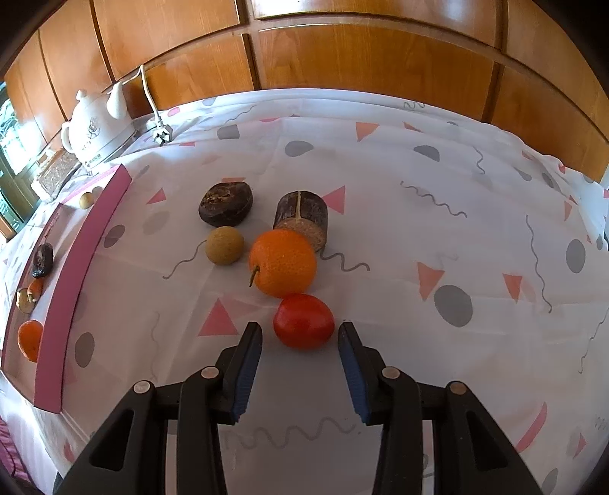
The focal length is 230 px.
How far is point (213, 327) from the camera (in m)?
0.13
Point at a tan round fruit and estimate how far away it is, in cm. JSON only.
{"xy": [225, 245], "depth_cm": 14.7}
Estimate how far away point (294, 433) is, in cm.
9.7
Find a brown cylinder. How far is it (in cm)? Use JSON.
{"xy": [303, 219], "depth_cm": 13.3}
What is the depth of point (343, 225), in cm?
16.7
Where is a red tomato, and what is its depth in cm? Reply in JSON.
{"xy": [303, 321], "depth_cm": 11.1}
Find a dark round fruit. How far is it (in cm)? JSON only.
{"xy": [225, 203], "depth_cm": 16.4}
